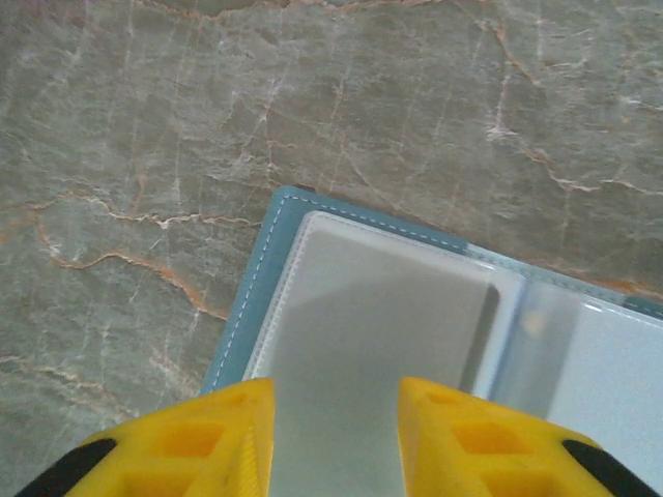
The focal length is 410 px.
Operator: Estimate how far from the lens point x=645, y=69 is. Answer in a sentence.
Robot: It's roughly 12.1 centimeters from the lens.
Operator: Estimate how far from the lens the card holder at x=373, y=311 is. Answer in a sentence.
Robot: It's roughly 11.7 centimeters from the lens.
Operator: Estimate how far from the lens point x=254, y=233 is. Answer in a sentence.
Robot: It's roughly 12.7 centimeters from the lens.
Operator: Estimate how far from the lens point x=374, y=171 is. Answer in a sentence.
Robot: It's roughly 12.6 centimeters from the lens.
Operator: Estimate how far from the lens point x=564, y=174 is. Answer in a sentence.
Robot: It's roughly 11.8 centimeters from the lens.
Operator: Estimate how far from the lens point x=52, y=130 is. Answer in a sentence.
Robot: It's roughly 14.4 centimeters from the lens.
Operator: Under 5 centimeters from the camera, point x=525, y=236?
Robot: No.
